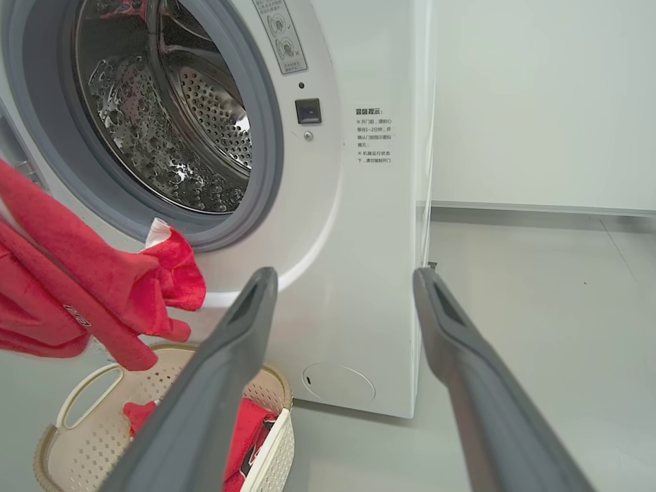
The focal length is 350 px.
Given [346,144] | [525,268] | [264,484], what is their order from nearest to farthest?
[346,144] → [264,484] → [525,268]

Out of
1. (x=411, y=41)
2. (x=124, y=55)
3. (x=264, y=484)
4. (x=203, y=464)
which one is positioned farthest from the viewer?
(x=124, y=55)

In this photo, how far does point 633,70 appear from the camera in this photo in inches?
26.65

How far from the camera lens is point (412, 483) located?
0.447 m

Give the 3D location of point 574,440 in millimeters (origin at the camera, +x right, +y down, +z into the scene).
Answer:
(357, 281, 461)

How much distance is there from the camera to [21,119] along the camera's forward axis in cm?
41.8

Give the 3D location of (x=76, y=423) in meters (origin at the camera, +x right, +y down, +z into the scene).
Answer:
(-0.343, 0.241, 0.443)

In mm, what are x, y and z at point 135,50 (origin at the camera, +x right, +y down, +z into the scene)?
(-368, -373, 678)

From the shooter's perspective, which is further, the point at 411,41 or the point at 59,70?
the point at 59,70

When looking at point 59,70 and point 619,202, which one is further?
point 619,202

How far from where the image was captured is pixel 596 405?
502 millimetres

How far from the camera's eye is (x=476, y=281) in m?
0.792

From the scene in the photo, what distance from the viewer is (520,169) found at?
2.800 feet

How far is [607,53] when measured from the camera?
67.7cm

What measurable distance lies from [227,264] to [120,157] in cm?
24.5

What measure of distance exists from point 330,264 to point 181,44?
0.628m

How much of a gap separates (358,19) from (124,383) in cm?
56.1

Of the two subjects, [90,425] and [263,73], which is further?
[90,425]

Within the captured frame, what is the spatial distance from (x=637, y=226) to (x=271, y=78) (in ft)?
3.433

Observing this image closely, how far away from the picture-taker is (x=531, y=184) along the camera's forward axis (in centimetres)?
86.6

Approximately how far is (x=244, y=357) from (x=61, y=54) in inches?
20.39

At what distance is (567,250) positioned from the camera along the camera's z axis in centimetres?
84.3

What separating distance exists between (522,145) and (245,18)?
29.37 inches
